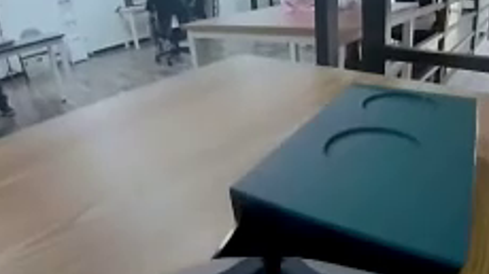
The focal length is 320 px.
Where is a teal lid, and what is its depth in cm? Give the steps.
Location: (377, 166)
Edge pixels: (261, 163), (473, 196)
Apparent size = √((473 - 261)² + (196 - 163)²) = 215 px
Real size ≈ 15.3 cm
Depth = focal length × real size / apparent size = 320 × 15.3 / 215 = 22.8 cm
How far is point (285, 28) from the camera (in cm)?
137.2
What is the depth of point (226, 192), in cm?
33.7
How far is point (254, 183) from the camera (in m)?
0.225
